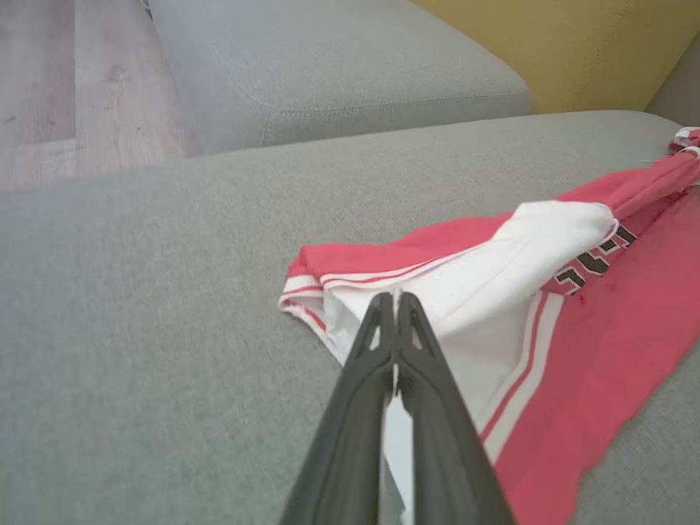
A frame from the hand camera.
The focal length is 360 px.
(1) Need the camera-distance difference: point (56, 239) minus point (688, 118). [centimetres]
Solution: -43.0 cm.
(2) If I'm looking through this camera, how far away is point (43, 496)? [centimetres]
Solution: 14.7 cm.
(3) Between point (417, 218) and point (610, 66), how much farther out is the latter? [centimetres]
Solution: 31.7 cm.
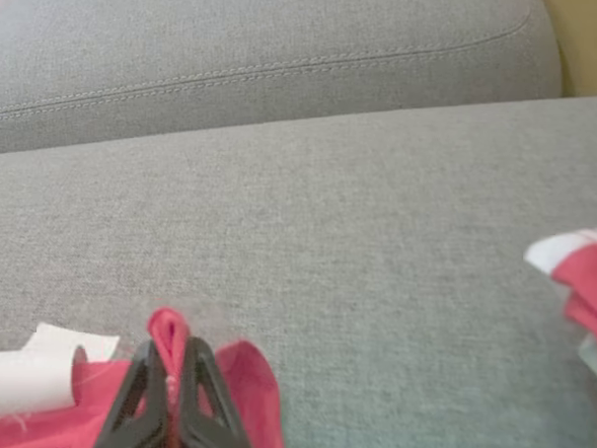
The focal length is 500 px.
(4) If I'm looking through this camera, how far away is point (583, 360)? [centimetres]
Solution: 15.6 cm.
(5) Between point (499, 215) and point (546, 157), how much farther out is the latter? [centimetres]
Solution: 3.4 cm.
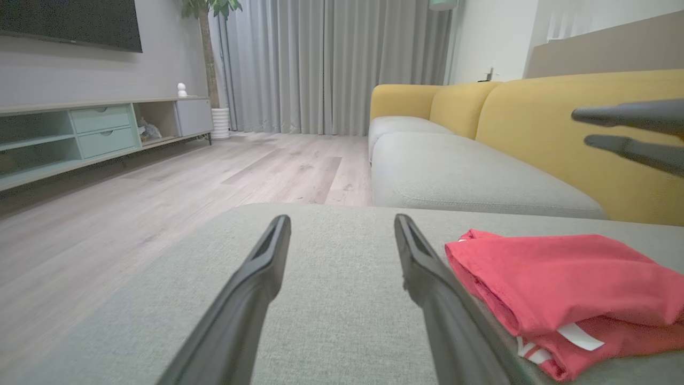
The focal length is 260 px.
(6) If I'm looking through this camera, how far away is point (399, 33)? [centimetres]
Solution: 319.3 cm.
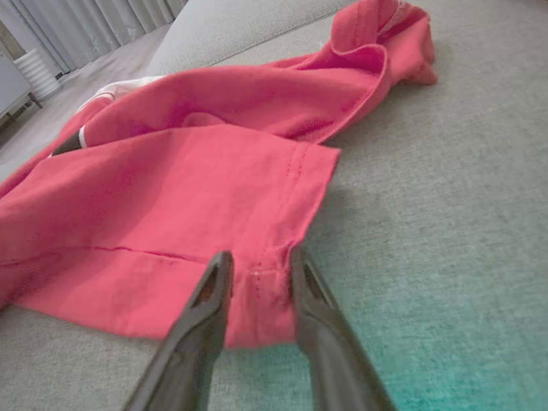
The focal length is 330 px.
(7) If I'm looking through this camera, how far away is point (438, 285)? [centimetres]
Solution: 10.6 cm.
